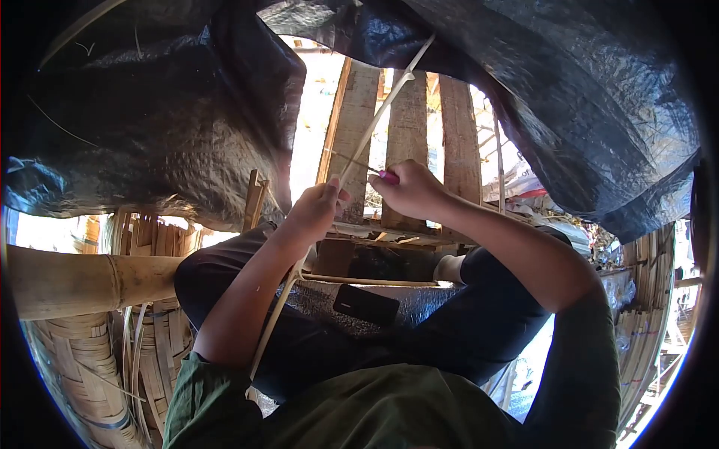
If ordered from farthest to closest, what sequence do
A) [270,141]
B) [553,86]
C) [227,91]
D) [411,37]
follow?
1. [270,141]
2. [227,91]
3. [411,37]
4. [553,86]

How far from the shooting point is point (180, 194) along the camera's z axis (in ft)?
1.340

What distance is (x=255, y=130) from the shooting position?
0.744 metres

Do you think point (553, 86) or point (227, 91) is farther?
point (227, 91)

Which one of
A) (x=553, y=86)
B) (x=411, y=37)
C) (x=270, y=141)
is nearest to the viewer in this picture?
(x=553, y=86)

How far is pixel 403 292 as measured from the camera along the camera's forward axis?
56.6 cm

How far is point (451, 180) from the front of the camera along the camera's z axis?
1.404 ft

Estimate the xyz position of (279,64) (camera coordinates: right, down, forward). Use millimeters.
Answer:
(-225, -445, 527)

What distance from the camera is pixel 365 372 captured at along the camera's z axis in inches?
13.01

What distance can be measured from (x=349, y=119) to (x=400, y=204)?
27.0 cm

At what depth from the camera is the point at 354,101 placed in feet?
1.544

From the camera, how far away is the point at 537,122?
427 mm

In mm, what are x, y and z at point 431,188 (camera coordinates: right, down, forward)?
(96, -38, 284)

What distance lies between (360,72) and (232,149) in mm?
414

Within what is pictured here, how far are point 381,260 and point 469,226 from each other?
0.536 metres

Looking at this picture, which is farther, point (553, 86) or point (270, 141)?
point (270, 141)

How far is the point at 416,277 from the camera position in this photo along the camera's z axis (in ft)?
2.511

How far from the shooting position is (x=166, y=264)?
0.304 m

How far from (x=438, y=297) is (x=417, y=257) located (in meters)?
0.231

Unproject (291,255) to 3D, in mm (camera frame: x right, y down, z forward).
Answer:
(-84, 47, 282)

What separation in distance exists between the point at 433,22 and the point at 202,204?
0.684m

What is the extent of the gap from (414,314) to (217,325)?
1.544 ft
